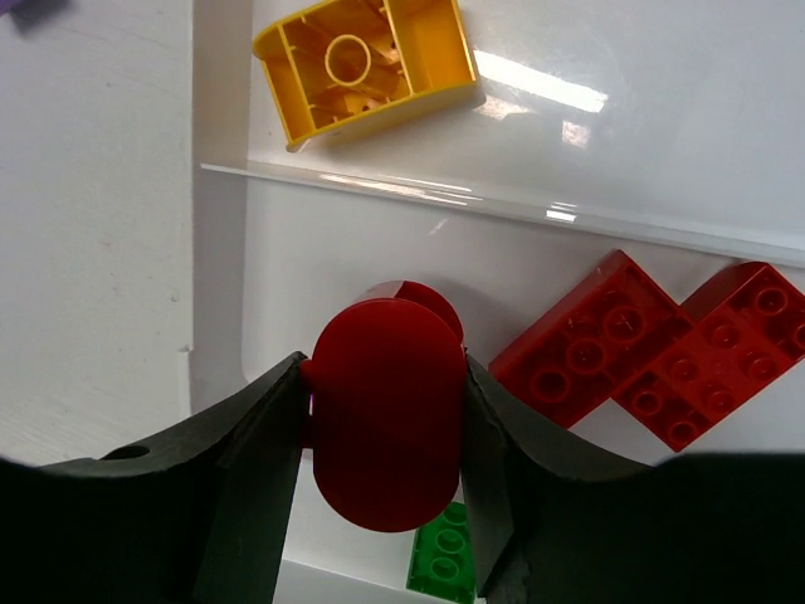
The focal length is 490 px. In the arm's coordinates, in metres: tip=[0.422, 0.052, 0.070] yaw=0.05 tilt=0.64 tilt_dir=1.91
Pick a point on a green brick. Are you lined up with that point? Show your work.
Green brick: at (440, 573)
Where the gripper would land if it went straight down: (382, 364)
Gap right in the image ≈ 0.015 m
Gap up in the image ≈ -0.118 m
Image right, in the arm's axes = (cos(yaw), sin(yaw)) = (cos(0.05), sin(0.05)) = (0.999, 0.050)
Image up, in the arm's axes = (-sin(yaw), cos(yaw)) = (-0.050, 0.999)
Move = gap right * image right + gap up * image up = 0.015 * (0.999, 0.050) + (-0.118) * (-0.050, 0.999) = (0.021, -0.117) m
New position = tip + move = (0.422, 0.052) + (0.021, -0.117) = (0.443, -0.065) m
Distance to move = sqrt(0.021^2 + (-0.117)^2) = 0.119 m
Lined up (within 0.02 m)? 0.119 >= 0.02, so no
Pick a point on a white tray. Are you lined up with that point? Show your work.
White tray: at (644, 120)
Where the gripper would land if it went straight down: (382, 364)
Gap right in the image ≈ 0.076 m
Gap up in the image ≈ 0.073 m
Image right, in the arm's axes = (cos(yaw), sin(yaw)) = (cos(0.05), sin(0.05)) = (0.999, 0.050)
Image up, in the arm's axes = (-sin(yaw), cos(yaw)) = (-0.050, 0.999)
Move = gap right * image right + gap up * image up = 0.076 * (0.999, 0.050) + 0.073 * (-0.050, 0.999) = (0.072, 0.077) m
New position = tip + move = (0.422, 0.052) + (0.072, 0.077) = (0.494, 0.129) m
Distance to move = sqrt(0.072^2 + 0.077^2) = 0.105 m
Lined up (within 0.02 m)? 0.105 >= 0.02, so no
